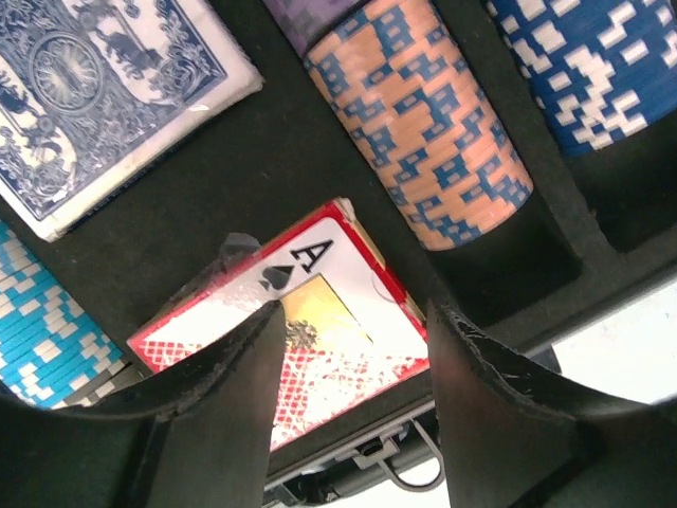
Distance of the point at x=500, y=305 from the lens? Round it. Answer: 6 inches
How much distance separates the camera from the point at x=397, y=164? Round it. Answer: 5 inches
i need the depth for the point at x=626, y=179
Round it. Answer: 6 inches
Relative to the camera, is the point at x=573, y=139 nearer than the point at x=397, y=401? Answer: yes
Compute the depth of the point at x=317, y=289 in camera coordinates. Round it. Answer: 6 inches
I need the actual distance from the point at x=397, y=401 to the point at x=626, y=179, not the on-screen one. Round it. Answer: 4 inches
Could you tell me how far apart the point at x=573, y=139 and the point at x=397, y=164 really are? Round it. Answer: 2 inches
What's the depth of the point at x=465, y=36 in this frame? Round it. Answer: 5 inches
